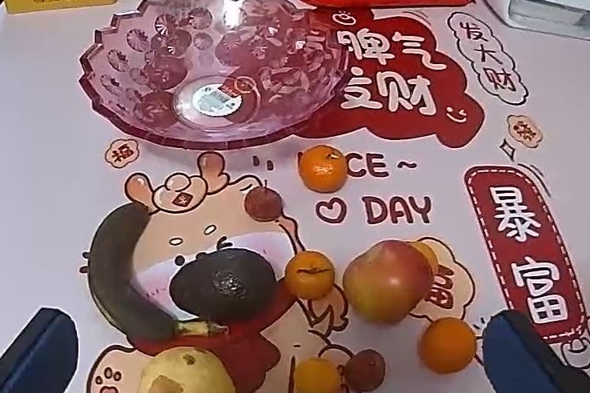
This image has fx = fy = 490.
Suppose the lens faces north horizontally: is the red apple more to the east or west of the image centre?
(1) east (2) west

1

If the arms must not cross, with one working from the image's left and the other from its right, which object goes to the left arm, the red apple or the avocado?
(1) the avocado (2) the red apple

1

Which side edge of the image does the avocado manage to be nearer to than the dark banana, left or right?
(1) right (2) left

1

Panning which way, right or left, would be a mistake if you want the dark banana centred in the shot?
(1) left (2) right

2

